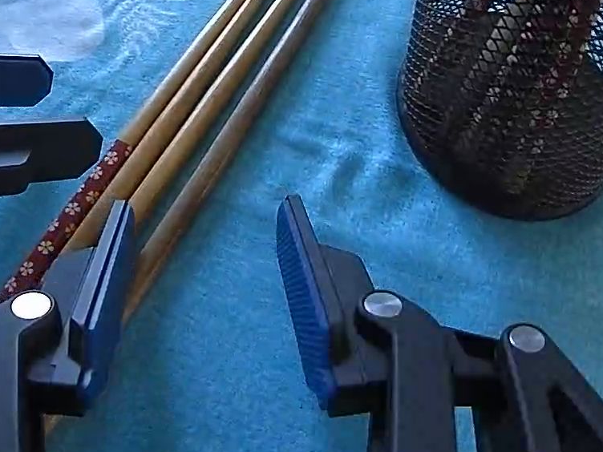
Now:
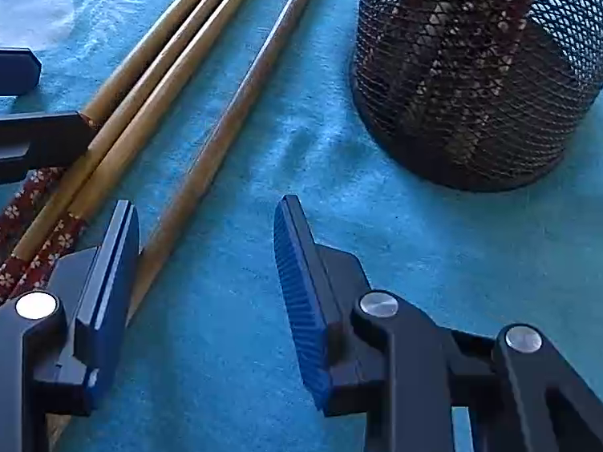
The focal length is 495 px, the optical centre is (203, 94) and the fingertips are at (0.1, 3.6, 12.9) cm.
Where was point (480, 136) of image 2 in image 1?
[535, 166]
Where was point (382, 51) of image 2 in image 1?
[435, 74]
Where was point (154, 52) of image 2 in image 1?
[189, 67]
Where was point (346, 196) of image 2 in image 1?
[396, 225]
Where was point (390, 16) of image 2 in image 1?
[444, 38]
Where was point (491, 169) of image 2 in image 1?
[542, 198]
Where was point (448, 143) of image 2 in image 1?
[503, 172]
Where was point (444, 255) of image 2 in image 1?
[495, 285]
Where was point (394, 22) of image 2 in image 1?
[448, 44]
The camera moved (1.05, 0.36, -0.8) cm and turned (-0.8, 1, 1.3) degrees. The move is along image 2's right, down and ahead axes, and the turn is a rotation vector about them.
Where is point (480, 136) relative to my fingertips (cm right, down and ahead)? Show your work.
In image 1: (535, 166)
Lens distortion: too large to triangulate
Estimated depth ≈ 11.2 cm
Right of the camera ≈ 7.1 cm
Down from the camera ≈ 1.1 cm
Offset = (right, down, depth) - fingertips = (7.1, 1.1, 11.2) - (0.1, 3.6, 12.9) = (7.0, -2.5, -1.7) cm
Between the fingers? no
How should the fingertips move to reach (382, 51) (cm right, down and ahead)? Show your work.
In image 1: (435, 74)
Lens distortion: too large to triangulate
Estimated depth ≈ 12.4 cm
Right of the camera ≈ 4.7 cm
Down from the camera ≈ -1.1 cm
Offset = (right, down, depth) - fingertips = (4.7, -1.1, 12.4) - (0.1, 3.6, 12.9) = (4.6, -4.7, -0.5) cm
Between the fingers? no
